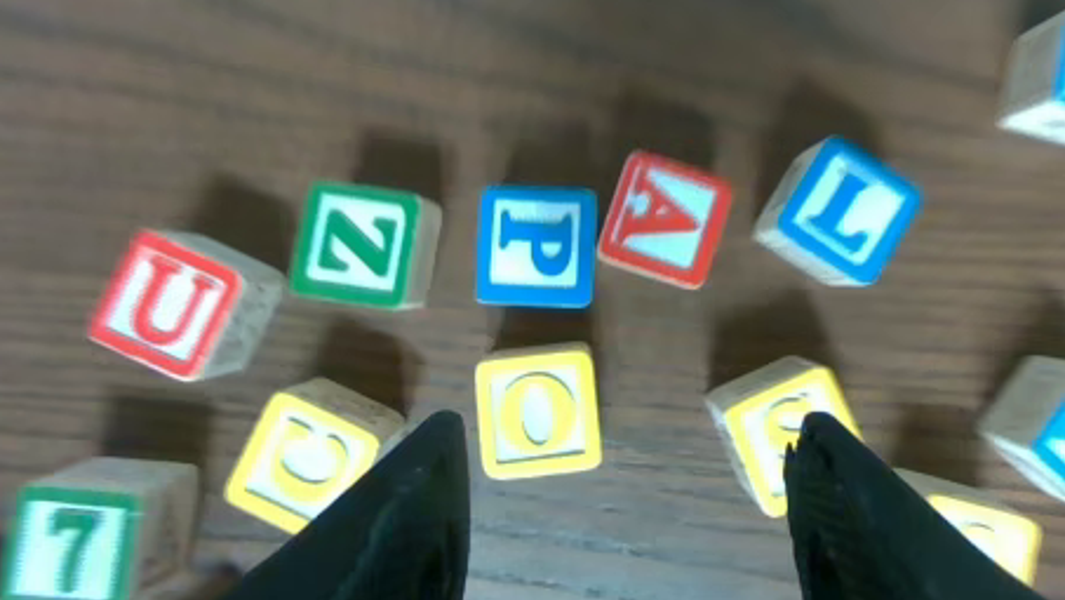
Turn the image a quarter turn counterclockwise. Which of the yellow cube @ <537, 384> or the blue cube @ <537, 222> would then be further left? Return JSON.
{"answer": "the blue cube"}
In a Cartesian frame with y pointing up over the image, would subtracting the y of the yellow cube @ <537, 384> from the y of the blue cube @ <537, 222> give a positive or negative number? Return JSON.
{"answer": "positive"}
